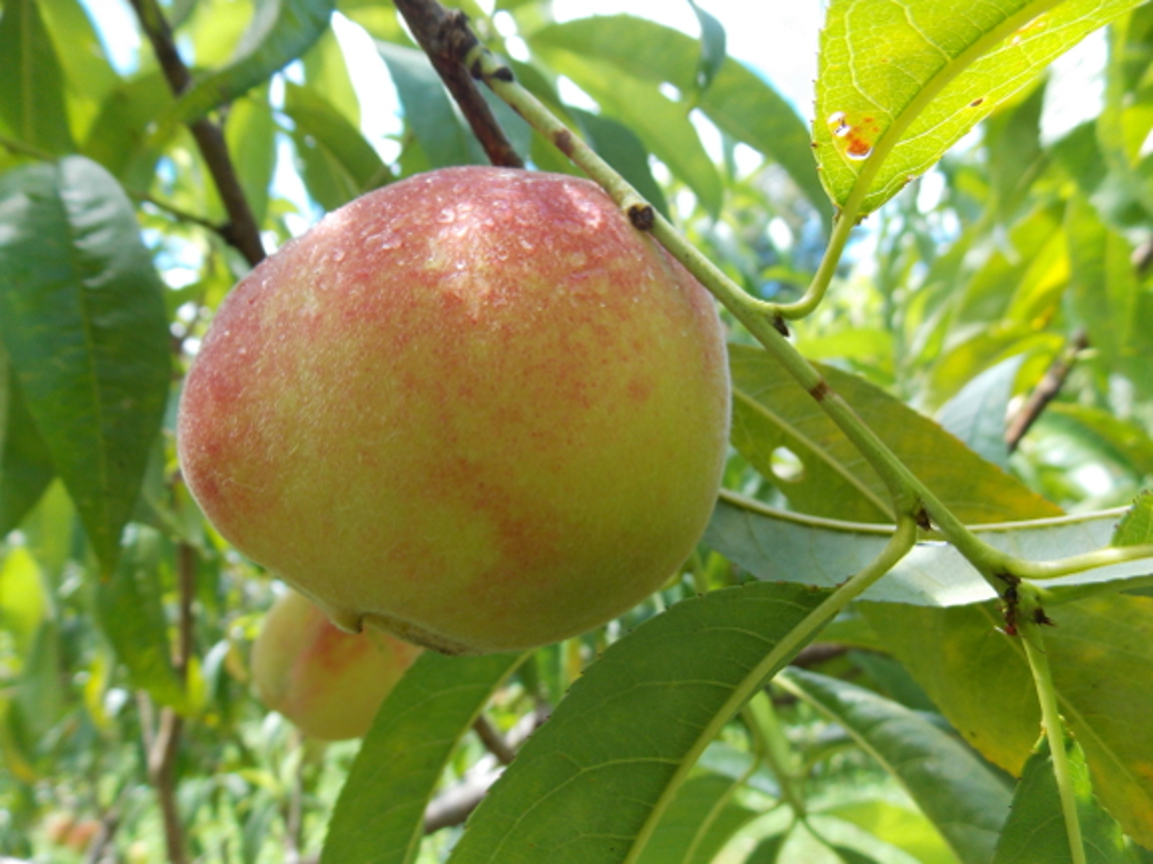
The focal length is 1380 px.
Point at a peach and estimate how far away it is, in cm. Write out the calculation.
Position in the image: (464, 411)
Opposite edges: (179, 427), (728, 395)
Apparent size = sqrt((728 - 179)^2 + (427 - 395)^2) = 550 px
True size ≈ 6.8 cm
Distance from the camera = focal length * true size / apparent size = 1380 * 6.8 / 550 = 17.1 cm
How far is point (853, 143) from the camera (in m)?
0.178
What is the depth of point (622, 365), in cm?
17.0
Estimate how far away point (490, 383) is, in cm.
16.5
